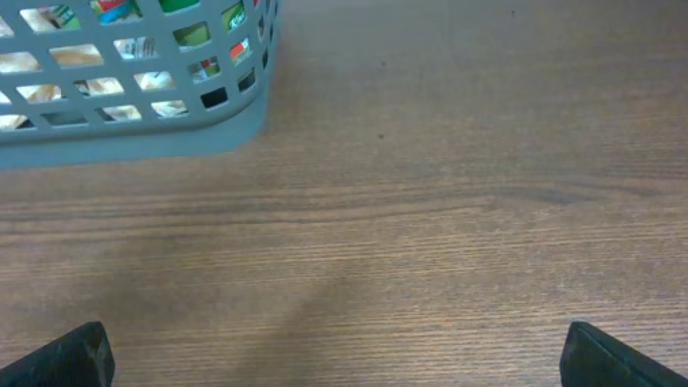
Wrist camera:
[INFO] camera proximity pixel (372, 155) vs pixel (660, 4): pixel (372, 155)
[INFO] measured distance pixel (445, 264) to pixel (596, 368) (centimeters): 16
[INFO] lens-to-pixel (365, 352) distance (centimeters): 22
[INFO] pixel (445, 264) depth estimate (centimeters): 25
